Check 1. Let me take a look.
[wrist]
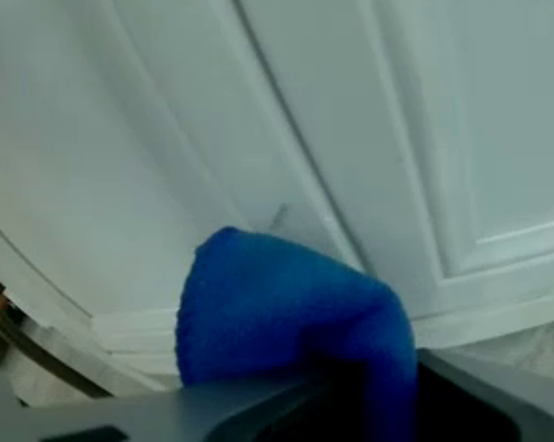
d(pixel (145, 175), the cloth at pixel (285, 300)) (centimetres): 8.8
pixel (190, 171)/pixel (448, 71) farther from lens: pixel (190, 171)
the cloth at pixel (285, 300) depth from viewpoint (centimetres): 9.1
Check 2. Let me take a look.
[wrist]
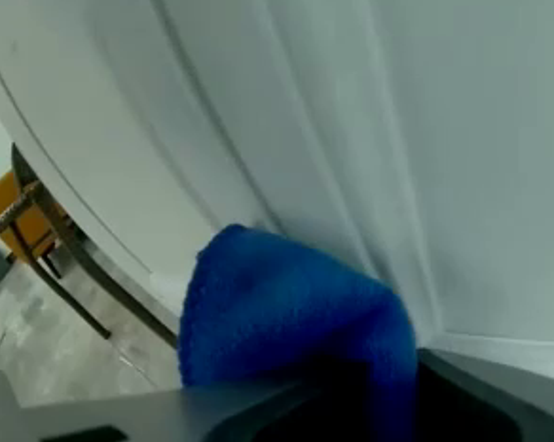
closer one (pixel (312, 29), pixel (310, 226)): pixel (312, 29)
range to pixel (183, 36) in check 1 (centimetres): 8.8
